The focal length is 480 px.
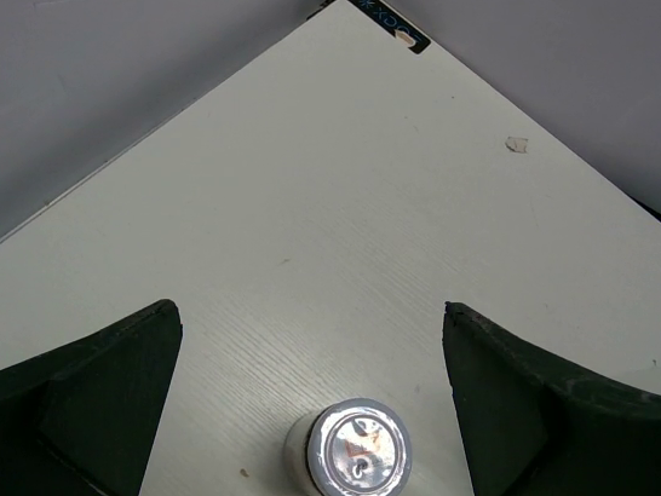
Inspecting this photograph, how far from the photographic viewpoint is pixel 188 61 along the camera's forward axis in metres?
0.459

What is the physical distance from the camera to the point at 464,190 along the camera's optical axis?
19.30 inches

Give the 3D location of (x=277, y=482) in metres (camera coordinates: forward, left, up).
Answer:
(0.337, 0.038, -0.169)

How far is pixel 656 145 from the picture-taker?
0.523m

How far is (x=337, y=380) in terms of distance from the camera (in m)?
0.378

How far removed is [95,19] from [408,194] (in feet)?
0.981

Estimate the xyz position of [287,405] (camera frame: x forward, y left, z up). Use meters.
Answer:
(0.360, 0.033, -0.121)

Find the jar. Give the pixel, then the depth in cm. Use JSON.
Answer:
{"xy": [362, 453], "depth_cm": 26.9}

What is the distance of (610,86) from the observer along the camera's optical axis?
1.657 ft

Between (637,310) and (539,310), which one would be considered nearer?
(539,310)

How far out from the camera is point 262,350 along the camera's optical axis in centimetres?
37.3

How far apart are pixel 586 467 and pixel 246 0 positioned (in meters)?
0.507

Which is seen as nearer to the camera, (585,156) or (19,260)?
(19,260)

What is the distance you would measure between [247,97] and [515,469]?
438 millimetres

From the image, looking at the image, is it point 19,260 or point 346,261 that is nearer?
point 19,260

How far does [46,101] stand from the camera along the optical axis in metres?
0.346

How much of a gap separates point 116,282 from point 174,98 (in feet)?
0.679

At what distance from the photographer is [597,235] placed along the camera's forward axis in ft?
1.687
